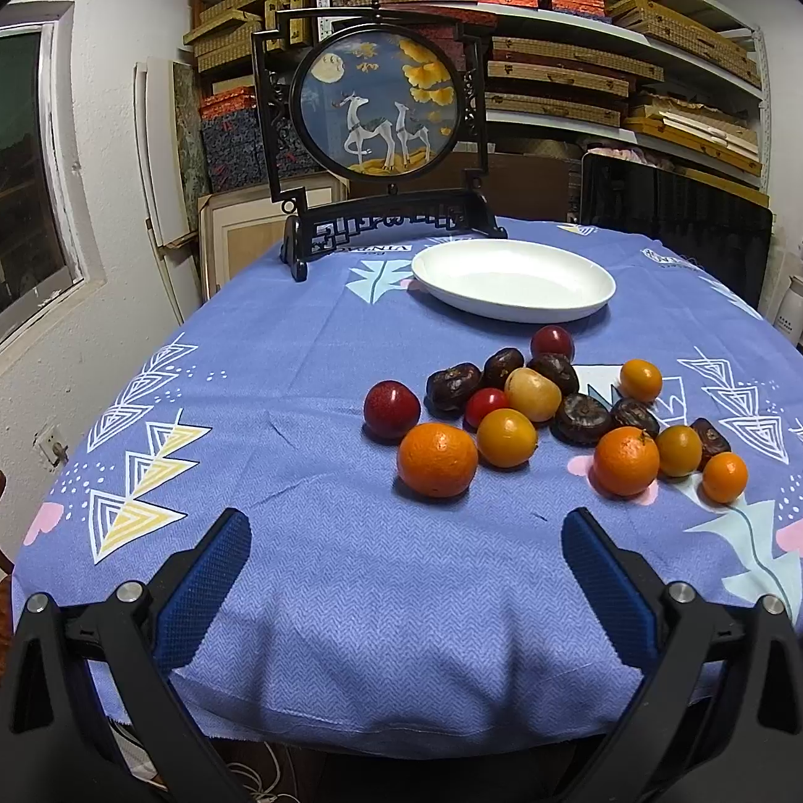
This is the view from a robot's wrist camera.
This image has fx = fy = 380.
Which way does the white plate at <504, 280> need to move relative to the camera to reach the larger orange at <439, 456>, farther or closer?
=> closer
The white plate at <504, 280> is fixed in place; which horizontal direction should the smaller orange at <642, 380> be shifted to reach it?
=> left
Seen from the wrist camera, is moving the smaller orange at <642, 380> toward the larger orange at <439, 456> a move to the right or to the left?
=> left
